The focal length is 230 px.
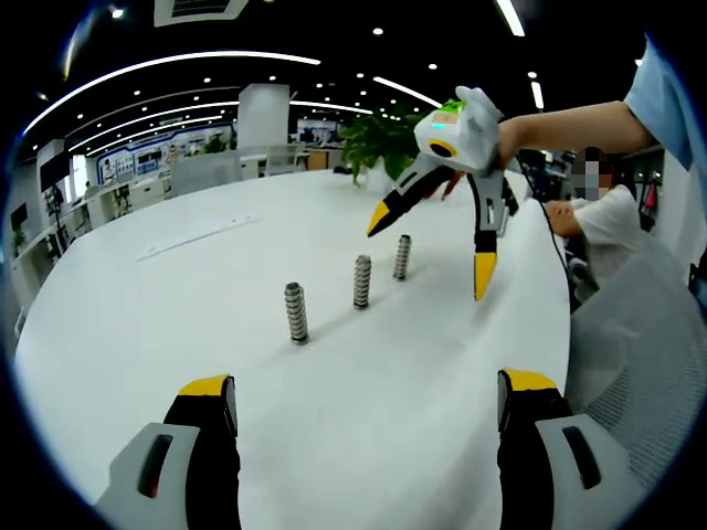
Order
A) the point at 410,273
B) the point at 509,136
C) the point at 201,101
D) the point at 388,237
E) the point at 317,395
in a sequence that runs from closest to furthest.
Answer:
the point at 317,395
the point at 509,136
the point at 410,273
the point at 388,237
the point at 201,101

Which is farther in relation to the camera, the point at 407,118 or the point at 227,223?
the point at 407,118

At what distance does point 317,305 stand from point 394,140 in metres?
0.531

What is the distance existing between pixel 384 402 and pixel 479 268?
0.151 metres

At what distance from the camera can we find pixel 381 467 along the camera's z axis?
0.109 meters

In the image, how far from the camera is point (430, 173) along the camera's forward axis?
24.9 cm

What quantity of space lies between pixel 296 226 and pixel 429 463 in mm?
426

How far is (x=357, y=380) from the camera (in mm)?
171

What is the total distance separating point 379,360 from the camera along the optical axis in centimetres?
19.0

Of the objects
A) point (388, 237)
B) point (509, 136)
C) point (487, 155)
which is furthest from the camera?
point (388, 237)

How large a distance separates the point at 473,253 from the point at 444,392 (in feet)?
0.976

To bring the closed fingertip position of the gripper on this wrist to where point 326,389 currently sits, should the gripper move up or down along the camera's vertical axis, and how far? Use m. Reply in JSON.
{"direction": "down", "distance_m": 0.033}

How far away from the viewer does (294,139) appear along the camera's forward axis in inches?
202.16

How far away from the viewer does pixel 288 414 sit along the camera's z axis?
13.7 cm

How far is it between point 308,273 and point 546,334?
12.38 inches

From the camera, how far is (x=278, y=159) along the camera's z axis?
2683 millimetres

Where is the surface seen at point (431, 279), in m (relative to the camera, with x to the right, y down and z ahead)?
(0.091, 0.014, 0.307)

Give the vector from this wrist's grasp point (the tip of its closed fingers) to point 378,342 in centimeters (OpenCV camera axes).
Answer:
(1.0, 0.9, 9.2)

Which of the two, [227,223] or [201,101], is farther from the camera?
[201,101]

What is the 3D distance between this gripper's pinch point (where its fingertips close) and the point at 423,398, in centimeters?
7.2

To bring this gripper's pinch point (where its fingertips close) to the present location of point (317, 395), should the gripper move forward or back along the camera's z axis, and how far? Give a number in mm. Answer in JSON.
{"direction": "forward", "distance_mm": 39}

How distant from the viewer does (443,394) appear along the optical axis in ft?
0.523

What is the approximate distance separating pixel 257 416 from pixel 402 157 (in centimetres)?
66.0

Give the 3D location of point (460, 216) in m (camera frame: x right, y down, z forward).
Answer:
(0.265, -0.144, 0.601)

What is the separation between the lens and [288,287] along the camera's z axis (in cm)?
17.2

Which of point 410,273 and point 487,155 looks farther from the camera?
point 410,273

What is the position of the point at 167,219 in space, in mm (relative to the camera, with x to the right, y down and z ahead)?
(-543, -138, 471)
